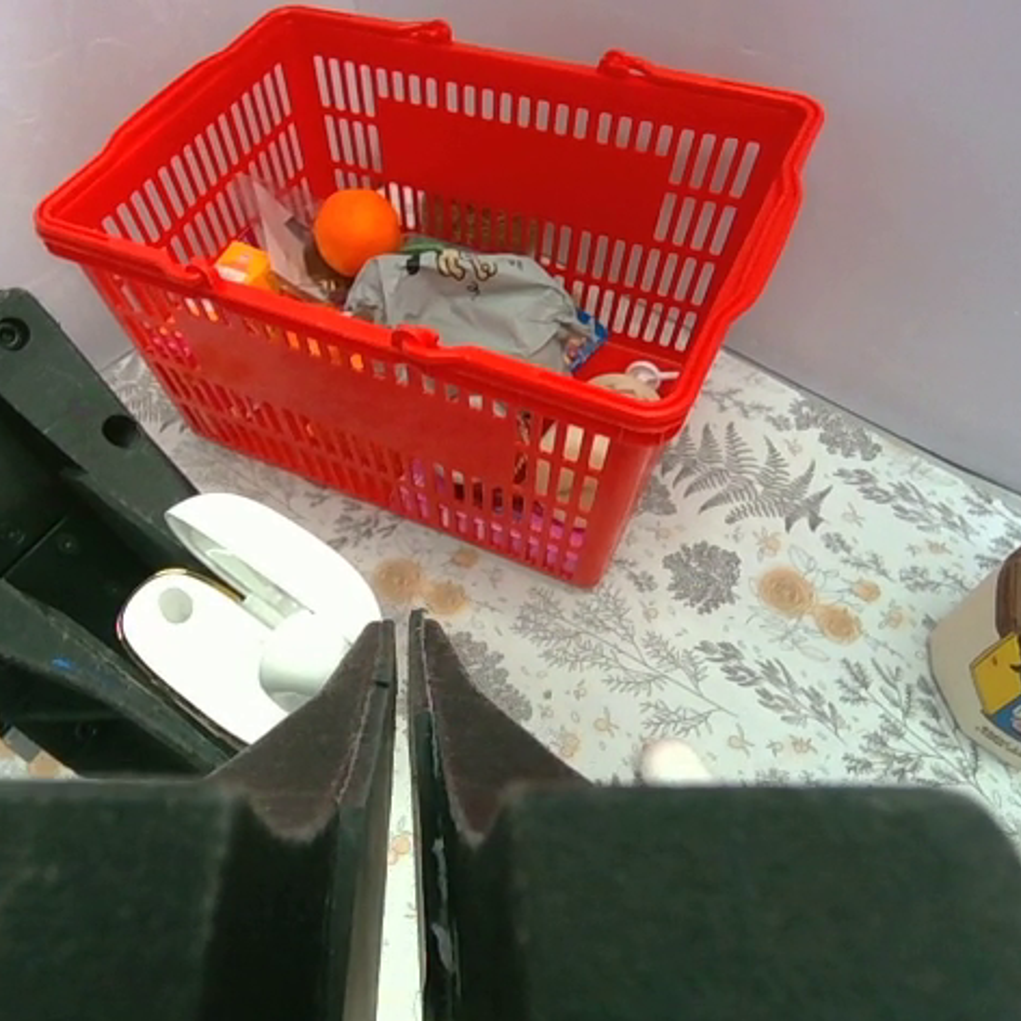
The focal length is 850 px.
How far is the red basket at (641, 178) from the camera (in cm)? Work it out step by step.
Actual size ≈ 35.6 cm
Edge pixels: (312, 479), (480, 51)
Apparent size = √((480 − 312)² + (479 − 51)²) = 460 px
Depth = focal length × actual size ÷ apparent size = 850 × 35.6 ÷ 460 = 65.8 cm
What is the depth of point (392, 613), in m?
0.644
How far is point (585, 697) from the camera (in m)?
0.593
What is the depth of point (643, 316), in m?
0.731
